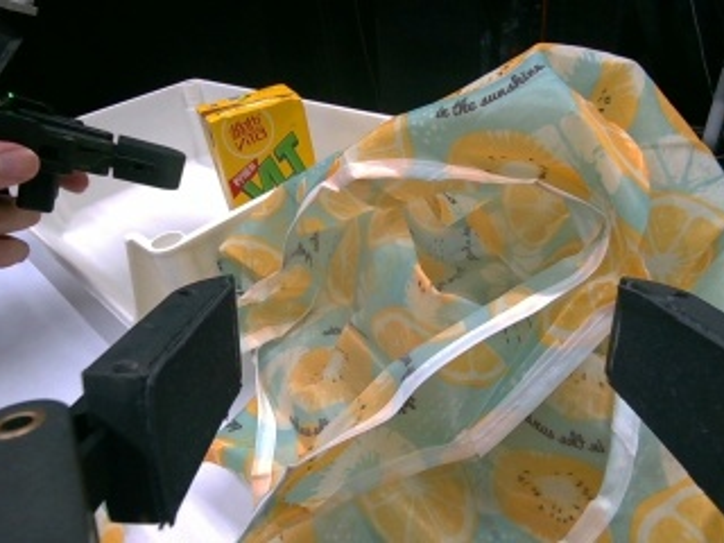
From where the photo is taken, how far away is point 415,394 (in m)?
0.151

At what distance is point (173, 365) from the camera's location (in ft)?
0.229

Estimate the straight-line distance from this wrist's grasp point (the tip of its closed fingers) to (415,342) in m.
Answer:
0.054

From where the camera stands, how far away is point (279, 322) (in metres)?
0.236

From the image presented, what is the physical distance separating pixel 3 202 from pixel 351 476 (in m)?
0.264

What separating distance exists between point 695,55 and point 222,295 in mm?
1980

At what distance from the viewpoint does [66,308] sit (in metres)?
0.354

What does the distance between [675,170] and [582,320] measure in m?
0.063

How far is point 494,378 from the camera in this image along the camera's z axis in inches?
5.69

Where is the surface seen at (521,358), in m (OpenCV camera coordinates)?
(0.046, 0.025, 0.141)

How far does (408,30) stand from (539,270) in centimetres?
154.8

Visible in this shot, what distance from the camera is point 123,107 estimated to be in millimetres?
469

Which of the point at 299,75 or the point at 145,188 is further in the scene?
the point at 299,75

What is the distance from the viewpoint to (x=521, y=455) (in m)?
0.168

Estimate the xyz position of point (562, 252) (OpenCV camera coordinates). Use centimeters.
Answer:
(5.8, -0.6, 14.0)

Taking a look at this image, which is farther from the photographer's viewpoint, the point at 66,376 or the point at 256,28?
the point at 256,28

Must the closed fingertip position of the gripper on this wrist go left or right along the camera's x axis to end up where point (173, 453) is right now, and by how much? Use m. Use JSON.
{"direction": "left", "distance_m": 0.040}

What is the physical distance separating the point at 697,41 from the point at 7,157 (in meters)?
1.923

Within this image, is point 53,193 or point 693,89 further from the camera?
point 693,89

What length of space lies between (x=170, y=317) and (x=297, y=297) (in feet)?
0.466

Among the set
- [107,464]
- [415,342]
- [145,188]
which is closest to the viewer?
[107,464]

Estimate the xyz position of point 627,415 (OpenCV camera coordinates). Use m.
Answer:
(0.079, 0.043, 0.142)

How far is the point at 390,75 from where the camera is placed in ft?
5.231

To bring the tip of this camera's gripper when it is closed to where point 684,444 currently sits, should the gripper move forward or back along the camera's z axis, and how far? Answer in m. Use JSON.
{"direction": "back", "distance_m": 0.036}

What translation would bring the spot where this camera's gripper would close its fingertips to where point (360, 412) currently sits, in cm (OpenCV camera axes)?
(-1.3, 3.0, 2.1)

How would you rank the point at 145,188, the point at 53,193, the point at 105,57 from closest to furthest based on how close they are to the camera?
the point at 53,193 < the point at 145,188 < the point at 105,57

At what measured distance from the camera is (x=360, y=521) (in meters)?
0.165
